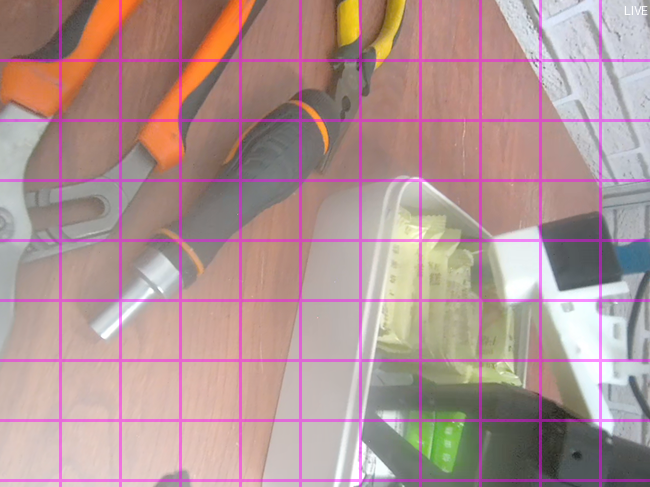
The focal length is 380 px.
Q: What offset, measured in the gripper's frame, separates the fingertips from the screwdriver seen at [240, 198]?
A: 1.1 inches left, 1.5 inches up and 3.9 inches forward
